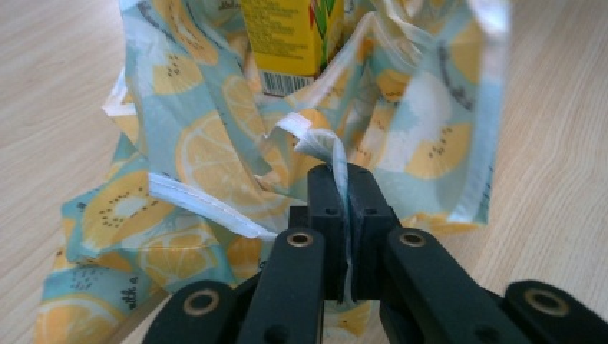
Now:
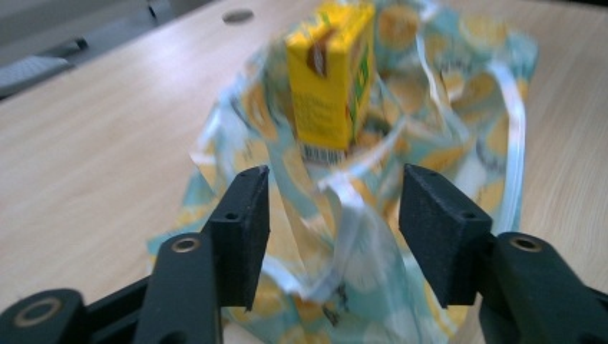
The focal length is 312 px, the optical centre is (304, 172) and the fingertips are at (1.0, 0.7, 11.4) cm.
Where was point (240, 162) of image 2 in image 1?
[163, 84]
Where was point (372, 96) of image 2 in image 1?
[346, 6]
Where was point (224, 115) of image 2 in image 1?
[130, 23]
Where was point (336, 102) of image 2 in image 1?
[297, 7]
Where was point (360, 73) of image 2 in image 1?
out of view
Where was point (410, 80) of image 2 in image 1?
out of view
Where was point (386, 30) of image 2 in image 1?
out of view
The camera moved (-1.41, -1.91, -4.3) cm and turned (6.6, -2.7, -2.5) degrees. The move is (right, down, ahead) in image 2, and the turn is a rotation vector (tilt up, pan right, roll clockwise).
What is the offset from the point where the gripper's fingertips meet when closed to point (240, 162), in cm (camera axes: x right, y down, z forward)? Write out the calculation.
Match in image 1: (163, 84)
Lens distortion: small
Corrected for the turn = (163, 84) rotated by (-6.6, 2.7, 2.5) degrees = (187, 118)
Disparity in x = 187 − 240 = -53 px
Pixels from centre = 187 − 304 = -117 px
Depth = (focal length × move right − pixels from centre × move ahead) ÷ disparity = (312 × (-1.41) − (-117) × (-4.3)) ÷ (-53) = (-439.92 − 503.1) ÷ (-53) = -943.02 ÷ (-53) = 17.8 cm
Right of the camera = (x − centre x) × depth ÷ focal length = (240 − 304) × 17.8 ÷ 312 = -3.7 cm
Down from the camera = (y − centre y) × depth ÷ focal length = (162 − 172) × 17.8 ÷ 312 = -0.6 cm
From the fingertips = (right, down, depth) − fingertips = (-3.7, -0.6, 17.8) − (1.0, 0.7, 11.4) = (-4.7, -1.3, 6.4) cm
If I closed now, would that point be between the fingertips? no
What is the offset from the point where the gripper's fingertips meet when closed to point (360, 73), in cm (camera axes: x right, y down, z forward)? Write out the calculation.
Match in image 1: out of view, so can't triangulate
Depth by eye ≈ 22.0 cm
Right of the camera = (x − centre x) × depth ÷ focal length = (360 − 304) × 22.0 ÷ 312 = 3.9 cm
Down from the camera = (y − centre y) × depth ÷ focal length = (73 − 172) × 22.0 ÷ 312 = -7.0 cm
From the fingertips = (right, down, depth) − fingertips = (3.9, -7.0, 22.0) − (1.0, 0.7, 11.4) = (2.9, -7.7, 10.6) cm
If I closed now, would that point be between the fingertips? no
